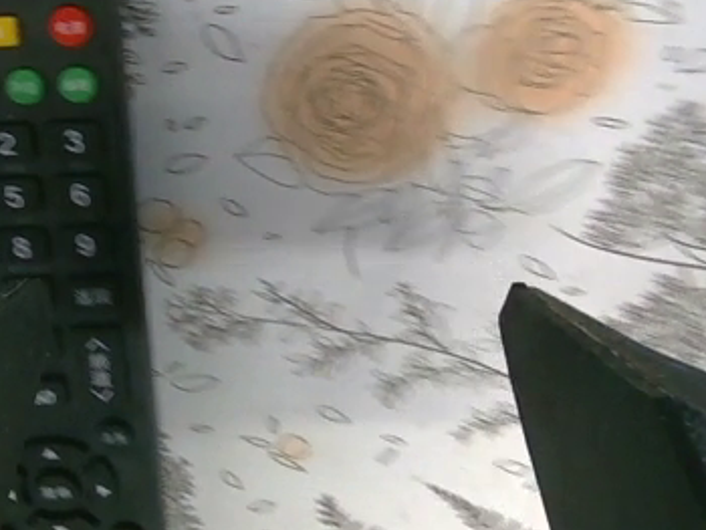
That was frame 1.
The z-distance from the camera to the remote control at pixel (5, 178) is 14.8 centimetres.
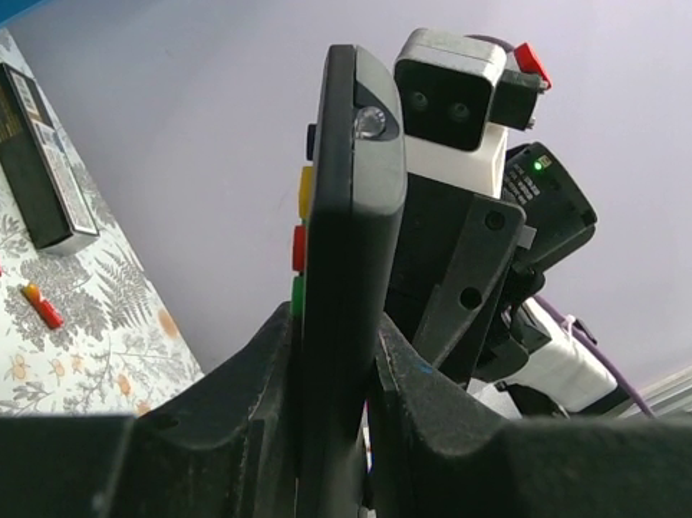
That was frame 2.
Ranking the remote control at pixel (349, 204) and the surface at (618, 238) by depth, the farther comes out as the surface at (618, 238).
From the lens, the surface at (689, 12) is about 73.9 centimetres away.
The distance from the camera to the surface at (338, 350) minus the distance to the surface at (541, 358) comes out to -33.1 centimetres.
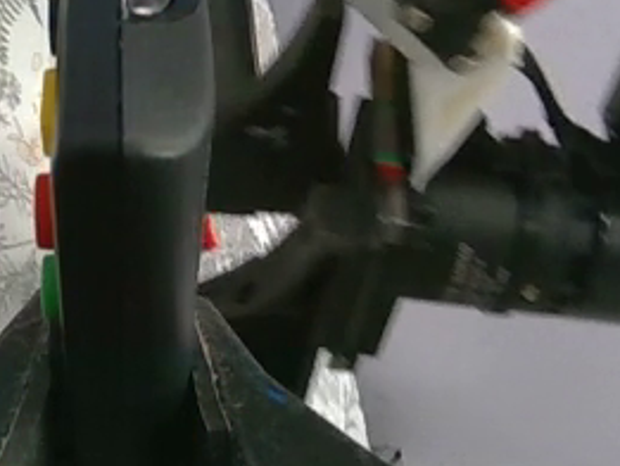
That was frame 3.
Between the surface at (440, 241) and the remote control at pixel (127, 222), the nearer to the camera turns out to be the remote control at pixel (127, 222).
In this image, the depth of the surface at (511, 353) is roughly 79.9 centimetres.
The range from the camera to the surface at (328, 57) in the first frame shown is 16.3 centimetres.
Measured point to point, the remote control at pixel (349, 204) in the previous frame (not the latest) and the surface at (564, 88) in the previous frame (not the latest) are 77.1 centimetres apart.
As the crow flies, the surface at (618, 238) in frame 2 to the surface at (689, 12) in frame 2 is 31.3 centimetres.
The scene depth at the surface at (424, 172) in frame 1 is 17.6 centimetres.
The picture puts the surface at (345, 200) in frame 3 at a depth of 25.3 centimetres.
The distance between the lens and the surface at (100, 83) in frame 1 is 14.4 centimetres.
